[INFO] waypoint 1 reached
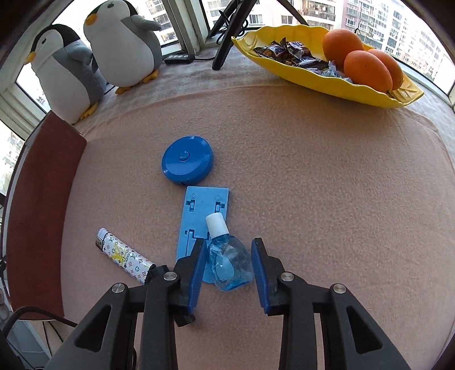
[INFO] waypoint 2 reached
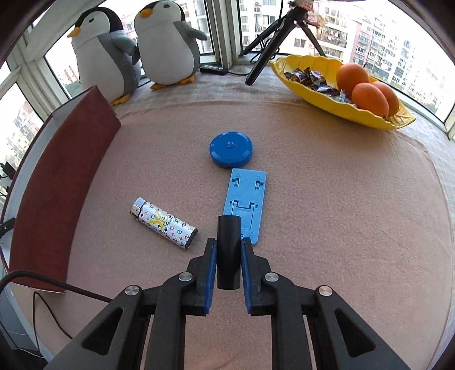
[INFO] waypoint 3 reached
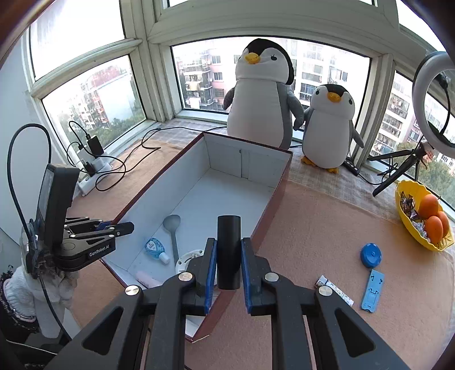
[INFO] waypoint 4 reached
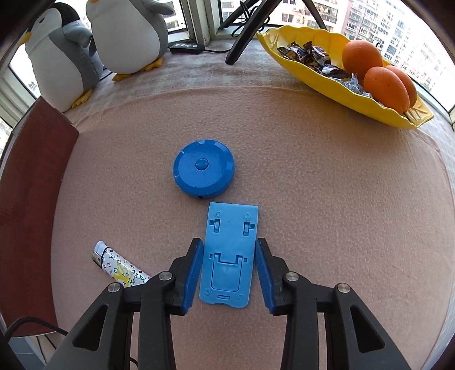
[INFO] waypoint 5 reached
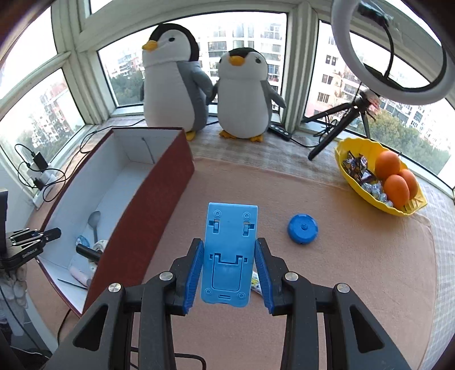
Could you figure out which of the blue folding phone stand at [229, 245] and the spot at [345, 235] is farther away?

The spot at [345, 235]

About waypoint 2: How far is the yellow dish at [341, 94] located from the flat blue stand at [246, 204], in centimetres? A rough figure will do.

Approximately 25 cm

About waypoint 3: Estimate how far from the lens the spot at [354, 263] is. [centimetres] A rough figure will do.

Approximately 24 cm

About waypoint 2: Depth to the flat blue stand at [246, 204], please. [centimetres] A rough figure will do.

Approximately 17 cm

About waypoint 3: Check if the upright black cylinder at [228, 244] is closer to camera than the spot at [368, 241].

Yes

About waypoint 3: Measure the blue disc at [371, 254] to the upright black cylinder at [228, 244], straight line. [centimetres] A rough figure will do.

Approximately 30 cm

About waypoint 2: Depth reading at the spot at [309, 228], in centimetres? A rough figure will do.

Approximately 16 cm

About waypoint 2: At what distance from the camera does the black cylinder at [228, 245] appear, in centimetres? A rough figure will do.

Approximately 11 cm

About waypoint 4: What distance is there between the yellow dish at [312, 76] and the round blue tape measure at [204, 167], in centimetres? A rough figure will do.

Approximately 13 cm

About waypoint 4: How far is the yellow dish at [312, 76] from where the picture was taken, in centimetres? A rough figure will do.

Approximately 12 cm

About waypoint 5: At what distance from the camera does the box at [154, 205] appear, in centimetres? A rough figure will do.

Approximately 23 cm

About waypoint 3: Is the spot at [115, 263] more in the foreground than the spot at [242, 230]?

Yes

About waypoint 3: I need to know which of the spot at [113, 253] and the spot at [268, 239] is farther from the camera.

The spot at [268, 239]

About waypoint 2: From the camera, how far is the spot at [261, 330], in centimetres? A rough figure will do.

Approximately 12 cm

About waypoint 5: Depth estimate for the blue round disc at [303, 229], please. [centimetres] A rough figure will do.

Approximately 25 cm

